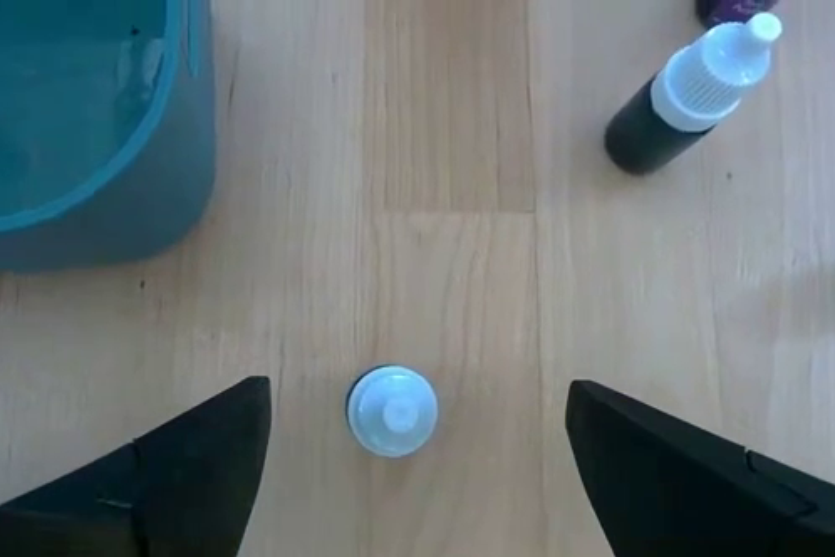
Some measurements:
Sweeping right in the camera image, does the gripper travel toward or away from the dropper bottle at column 684, row 101?
Toward
Which side of the teal bin at column 54, row 176 would you tap to send it away from the middle of the picture, right or left?
Right
Gust hitting the dropper bottle at column 684, row 101 on its centre-facing side: would it move right or left in the photo?
Right
